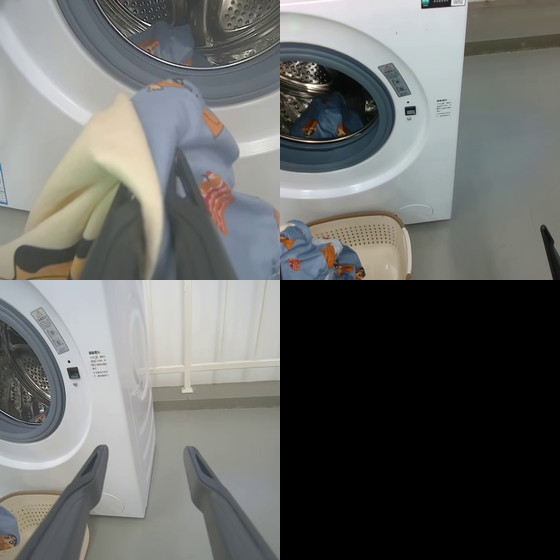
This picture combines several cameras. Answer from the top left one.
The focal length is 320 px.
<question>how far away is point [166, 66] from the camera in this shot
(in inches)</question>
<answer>15.9</answer>
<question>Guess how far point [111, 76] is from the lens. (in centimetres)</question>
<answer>38.3</answer>
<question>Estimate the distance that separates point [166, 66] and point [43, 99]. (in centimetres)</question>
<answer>15.8</answer>
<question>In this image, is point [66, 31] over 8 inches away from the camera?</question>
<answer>yes</answer>
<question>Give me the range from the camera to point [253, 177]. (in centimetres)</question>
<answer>44.0</answer>
